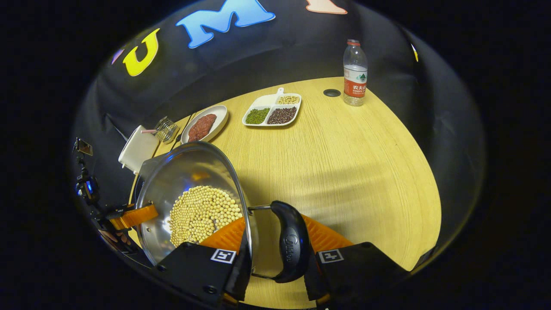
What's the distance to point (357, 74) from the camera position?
~226 mm.
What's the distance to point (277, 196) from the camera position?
~235 mm.
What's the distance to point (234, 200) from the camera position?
~187 mm.
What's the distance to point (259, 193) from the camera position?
~248 mm.
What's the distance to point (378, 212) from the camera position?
~161 mm.
